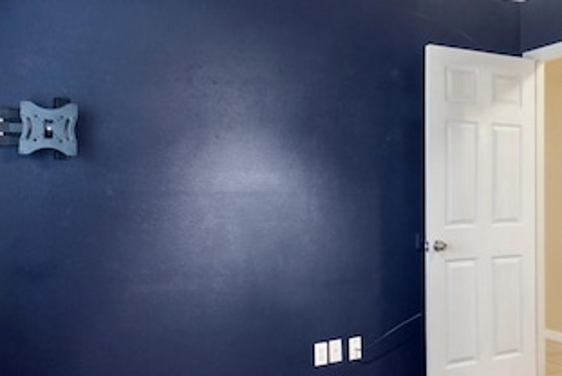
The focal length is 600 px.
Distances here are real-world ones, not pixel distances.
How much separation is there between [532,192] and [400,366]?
1.35 m

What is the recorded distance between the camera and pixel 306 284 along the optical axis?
3213 millimetres

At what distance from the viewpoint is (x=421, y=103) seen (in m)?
3.53

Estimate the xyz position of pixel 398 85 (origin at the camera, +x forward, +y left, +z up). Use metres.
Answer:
(3.47, -0.69, 0.59)

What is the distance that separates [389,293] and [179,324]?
120 cm

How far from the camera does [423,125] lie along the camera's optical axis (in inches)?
137

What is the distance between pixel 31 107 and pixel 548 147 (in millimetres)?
3916

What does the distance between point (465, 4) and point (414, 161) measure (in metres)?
1.07

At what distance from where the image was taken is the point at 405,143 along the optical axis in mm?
3485

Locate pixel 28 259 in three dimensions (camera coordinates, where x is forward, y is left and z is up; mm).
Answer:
(2728, 1077, -309)

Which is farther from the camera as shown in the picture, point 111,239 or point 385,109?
point 385,109

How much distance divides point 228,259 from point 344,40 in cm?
136

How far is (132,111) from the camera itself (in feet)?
9.55

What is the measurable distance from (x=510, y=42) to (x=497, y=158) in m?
0.86

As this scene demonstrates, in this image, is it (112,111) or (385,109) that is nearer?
(112,111)

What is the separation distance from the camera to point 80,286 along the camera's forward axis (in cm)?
281

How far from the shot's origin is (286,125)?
3.19m

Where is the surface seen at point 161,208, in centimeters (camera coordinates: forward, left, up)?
(294, 55, -10)

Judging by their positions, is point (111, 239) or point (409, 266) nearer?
point (111, 239)

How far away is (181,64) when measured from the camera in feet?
9.84

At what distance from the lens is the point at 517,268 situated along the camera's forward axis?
3569 millimetres
